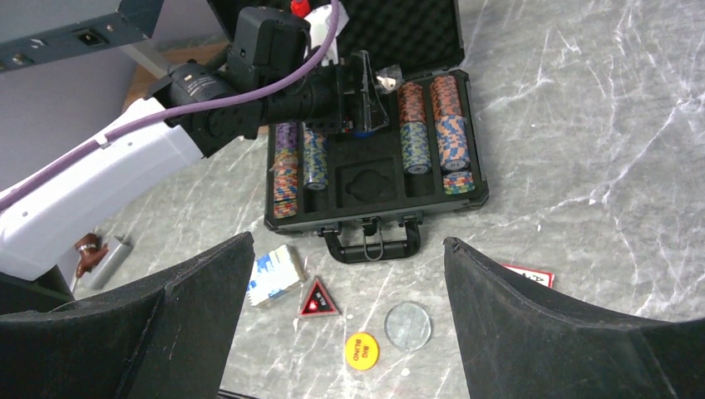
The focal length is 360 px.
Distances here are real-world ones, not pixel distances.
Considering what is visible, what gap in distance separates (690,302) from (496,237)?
0.219 meters

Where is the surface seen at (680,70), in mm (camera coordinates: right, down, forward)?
(439, -174, 487)

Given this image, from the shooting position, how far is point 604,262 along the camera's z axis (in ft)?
1.468

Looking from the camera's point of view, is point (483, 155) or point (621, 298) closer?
point (621, 298)

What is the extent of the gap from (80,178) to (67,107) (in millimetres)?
610

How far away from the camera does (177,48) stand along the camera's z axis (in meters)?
0.850

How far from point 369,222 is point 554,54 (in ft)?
1.268

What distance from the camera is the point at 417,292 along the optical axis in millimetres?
508

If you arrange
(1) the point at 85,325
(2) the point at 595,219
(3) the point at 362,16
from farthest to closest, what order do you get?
(3) the point at 362,16
(2) the point at 595,219
(1) the point at 85,325

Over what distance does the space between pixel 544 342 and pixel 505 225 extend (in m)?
0.463

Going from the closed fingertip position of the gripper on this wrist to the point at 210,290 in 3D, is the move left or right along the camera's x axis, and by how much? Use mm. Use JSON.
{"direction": "left", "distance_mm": 39}

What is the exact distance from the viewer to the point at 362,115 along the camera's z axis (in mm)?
461

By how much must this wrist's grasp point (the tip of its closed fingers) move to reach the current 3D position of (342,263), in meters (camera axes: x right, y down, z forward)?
(-0.019, 0.082, 0.403)

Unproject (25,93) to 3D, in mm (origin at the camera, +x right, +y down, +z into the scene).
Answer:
(-631, -197, 675)

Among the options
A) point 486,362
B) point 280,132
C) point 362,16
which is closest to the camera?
point 486,362

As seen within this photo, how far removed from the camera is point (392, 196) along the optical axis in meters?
0.515

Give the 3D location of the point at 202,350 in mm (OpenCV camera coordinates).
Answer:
(-46, 44, 104)

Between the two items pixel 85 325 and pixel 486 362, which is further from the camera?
pixel 486 362

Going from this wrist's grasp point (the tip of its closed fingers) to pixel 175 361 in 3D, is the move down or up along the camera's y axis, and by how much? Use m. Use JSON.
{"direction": "down", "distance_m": 0.022}

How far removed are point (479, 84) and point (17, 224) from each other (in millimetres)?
583

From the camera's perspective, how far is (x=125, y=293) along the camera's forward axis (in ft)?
0.280

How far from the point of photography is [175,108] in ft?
1.031

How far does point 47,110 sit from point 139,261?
1.167 feet

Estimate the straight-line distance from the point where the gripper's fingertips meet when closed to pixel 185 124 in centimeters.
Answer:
24.8

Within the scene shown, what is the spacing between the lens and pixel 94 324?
62 millimetres

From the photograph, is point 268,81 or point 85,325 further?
point 268,81

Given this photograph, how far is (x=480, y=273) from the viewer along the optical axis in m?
0.102
